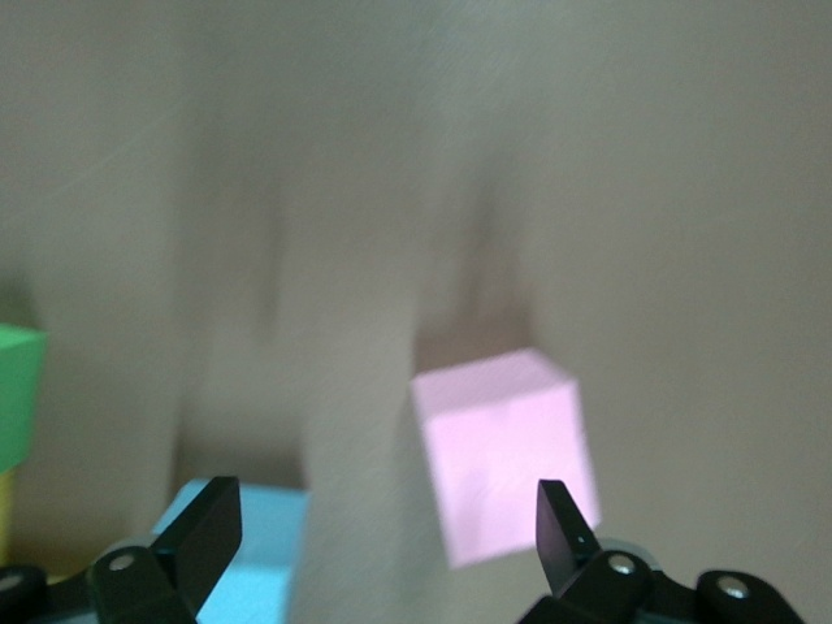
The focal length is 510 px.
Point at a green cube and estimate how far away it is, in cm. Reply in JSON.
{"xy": [18, 394], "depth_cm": 22.0}
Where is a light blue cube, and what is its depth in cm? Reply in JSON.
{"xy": [248, 562], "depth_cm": 19.4}
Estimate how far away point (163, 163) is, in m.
0.222
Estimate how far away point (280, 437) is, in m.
0.245
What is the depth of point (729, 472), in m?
0.272
